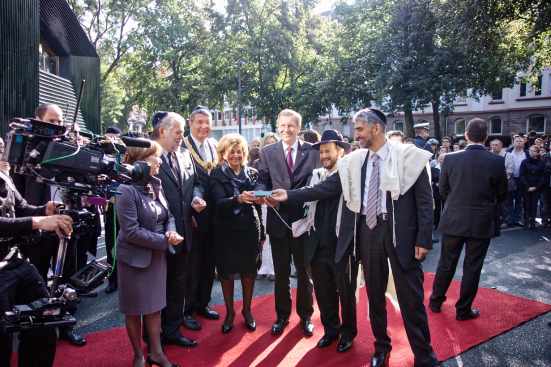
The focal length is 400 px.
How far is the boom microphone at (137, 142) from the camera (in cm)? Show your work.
Edges: (122, 140), (151, 144)
Real size across the line of sight ≈ 18.6 cm
Size in pixels = √((151 - 122)² + (144 - 140)²) = 29 px
Distance = focal length · real size / size in pixels = 400 · 18.6 / 29 = 256.6 cm
